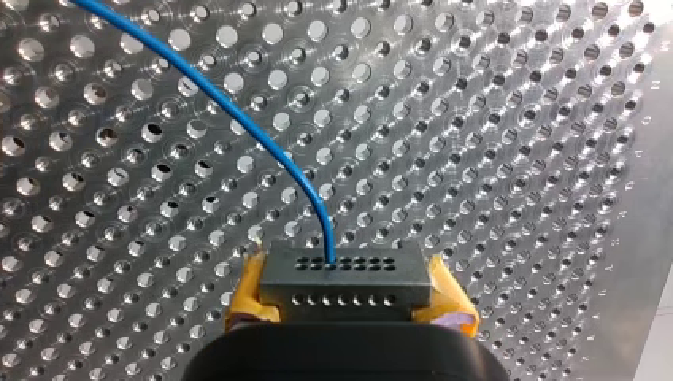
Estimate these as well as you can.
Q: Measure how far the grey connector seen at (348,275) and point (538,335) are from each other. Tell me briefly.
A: ~0.261 m
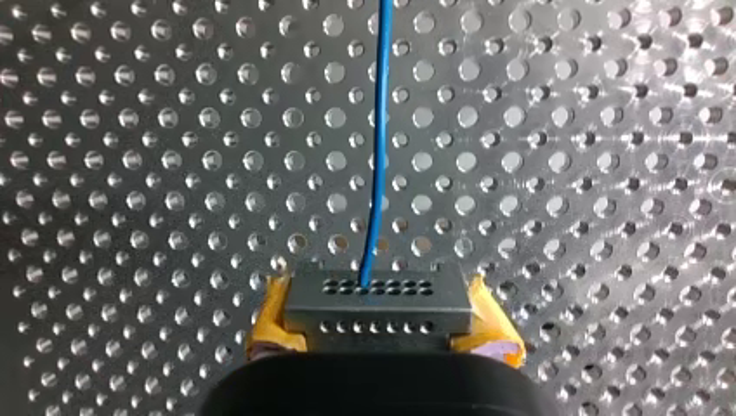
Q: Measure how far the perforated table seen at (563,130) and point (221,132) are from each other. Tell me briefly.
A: ~0.156 m
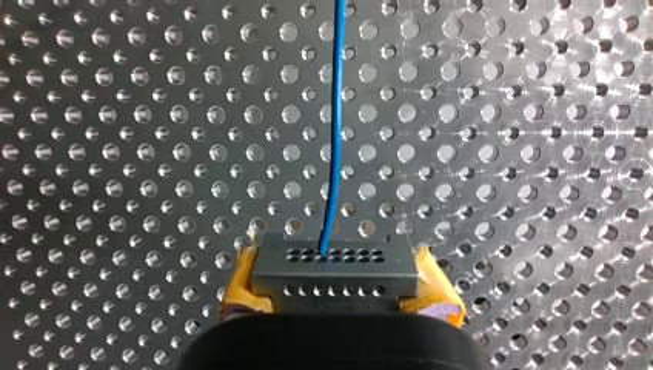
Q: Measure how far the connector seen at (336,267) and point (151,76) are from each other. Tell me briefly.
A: ~0.179 m
